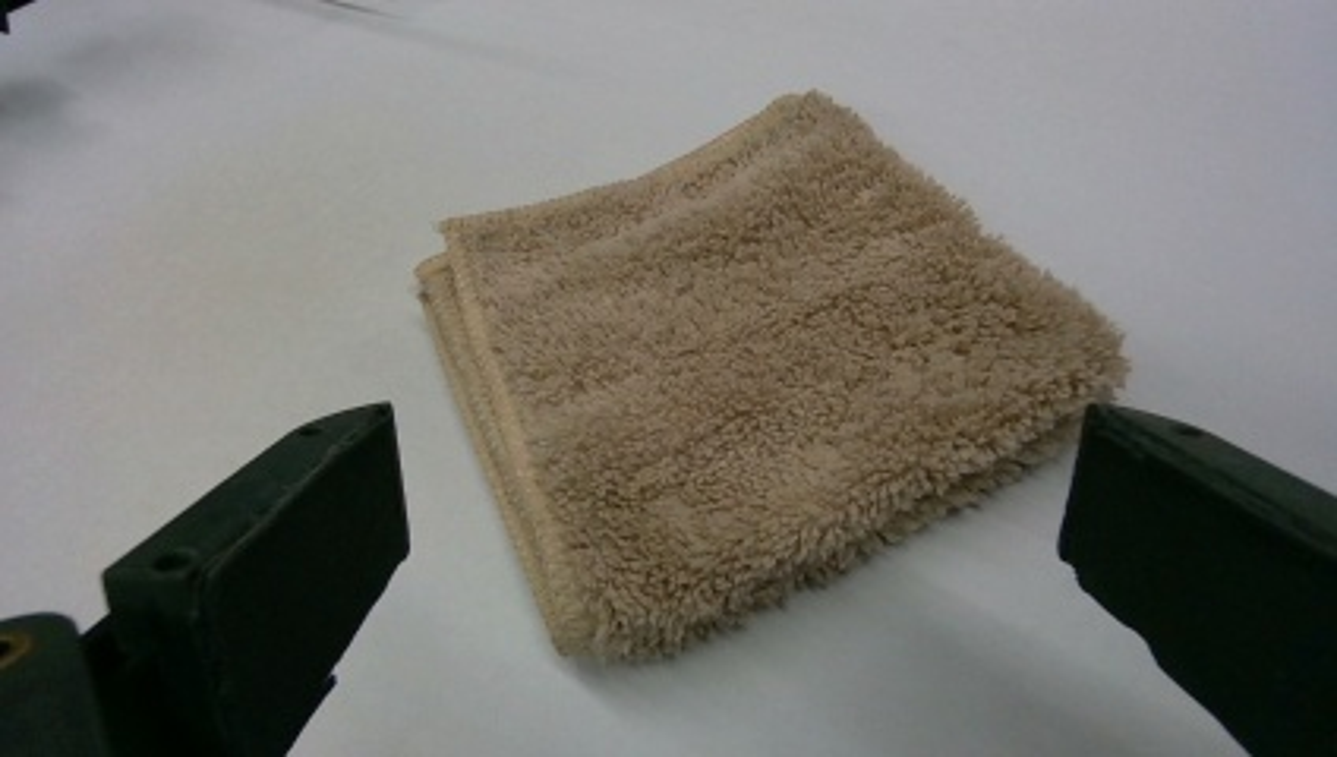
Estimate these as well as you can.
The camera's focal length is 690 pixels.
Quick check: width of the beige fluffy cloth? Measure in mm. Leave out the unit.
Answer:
131
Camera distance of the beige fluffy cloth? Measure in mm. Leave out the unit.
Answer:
153
